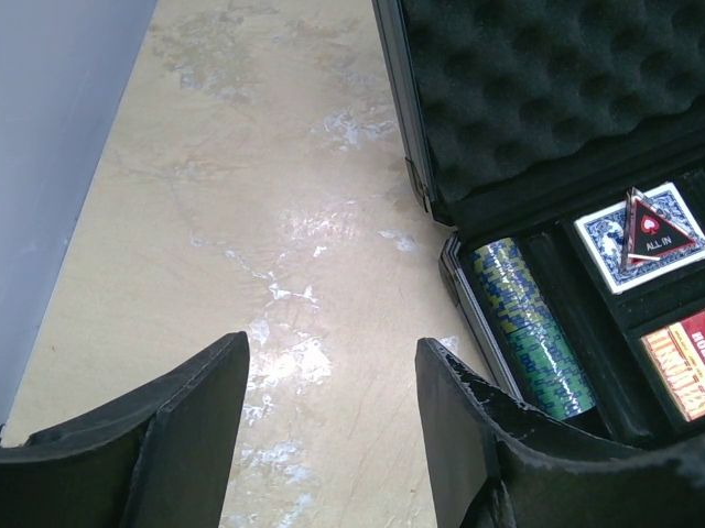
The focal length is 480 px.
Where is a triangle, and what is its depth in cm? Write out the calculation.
Location: (655, 237)
Edges: (622, 263), (663, 216)
Apparent size = √((663 - 622)² + (263 - 216)²) = 62 px
Physical size ≈ 5.1 cm
Distance = focal length · physical size / apparent size = 480 · 5.1 / 62 = 39.5 cm
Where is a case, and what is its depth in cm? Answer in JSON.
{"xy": [571, 101], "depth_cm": 34.3}
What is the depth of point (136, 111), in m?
0.448
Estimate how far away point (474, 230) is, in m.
0.352
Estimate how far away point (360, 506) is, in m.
0.354
